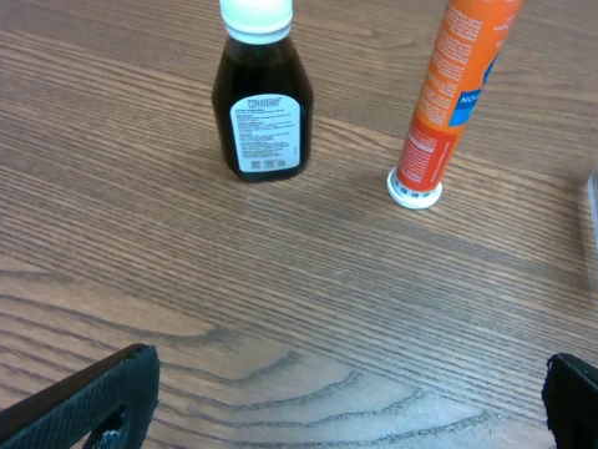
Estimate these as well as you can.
In the camera image, which way does the gripper travel when it goes straight from the white cap at (258, 19) over to the orange tube: left or right? Answer: right
Which side edge, right or left, could the orange tube reach only after the longer sideways trip? Answer: left
